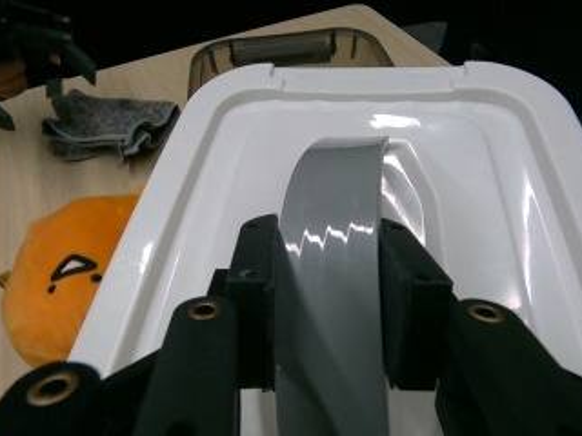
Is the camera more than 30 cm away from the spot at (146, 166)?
Yes.

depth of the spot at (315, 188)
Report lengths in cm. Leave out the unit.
8.9

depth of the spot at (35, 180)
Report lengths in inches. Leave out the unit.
17.1

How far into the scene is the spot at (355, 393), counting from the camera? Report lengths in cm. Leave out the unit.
7.1

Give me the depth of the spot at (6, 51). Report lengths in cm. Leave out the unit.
37.5

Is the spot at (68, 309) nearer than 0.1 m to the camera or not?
No.

